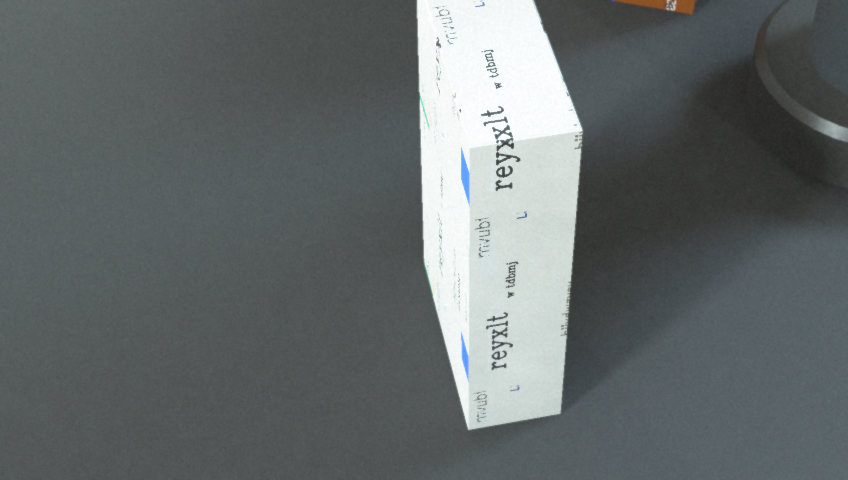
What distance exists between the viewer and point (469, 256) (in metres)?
0.562

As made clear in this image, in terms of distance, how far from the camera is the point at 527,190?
1.779ft

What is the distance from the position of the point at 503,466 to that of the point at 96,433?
0.161m

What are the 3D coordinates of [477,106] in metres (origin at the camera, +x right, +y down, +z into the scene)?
(0.018, -0.044, 0.533)

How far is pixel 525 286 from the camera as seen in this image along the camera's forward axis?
580mm

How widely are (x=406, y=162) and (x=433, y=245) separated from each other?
91 mm

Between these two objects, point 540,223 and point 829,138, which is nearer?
point 540,223

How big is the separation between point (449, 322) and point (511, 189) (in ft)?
0.384

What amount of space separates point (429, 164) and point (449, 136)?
0.066 m

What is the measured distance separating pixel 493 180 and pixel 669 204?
20.2cm

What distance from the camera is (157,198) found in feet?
2.383

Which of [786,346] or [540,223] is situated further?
[786,346]

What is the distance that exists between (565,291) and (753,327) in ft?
0.400

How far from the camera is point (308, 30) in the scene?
2.621ft

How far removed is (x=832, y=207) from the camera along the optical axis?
2.347 ft

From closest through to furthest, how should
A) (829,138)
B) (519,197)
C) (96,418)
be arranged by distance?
(519,197)
(96,418)
(829,138)

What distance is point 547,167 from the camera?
1.758 feet

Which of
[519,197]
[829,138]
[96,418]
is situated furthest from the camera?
[829,138]

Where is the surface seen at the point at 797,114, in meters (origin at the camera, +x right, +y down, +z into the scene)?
(0.162, -0.055, 0.708)

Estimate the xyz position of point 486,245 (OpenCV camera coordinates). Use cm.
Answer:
(2.1, 0.2, 55.9)

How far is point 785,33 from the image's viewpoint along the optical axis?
2.425ft

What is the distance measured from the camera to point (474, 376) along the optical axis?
614mm

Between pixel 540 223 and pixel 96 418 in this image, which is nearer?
pixel 540 223
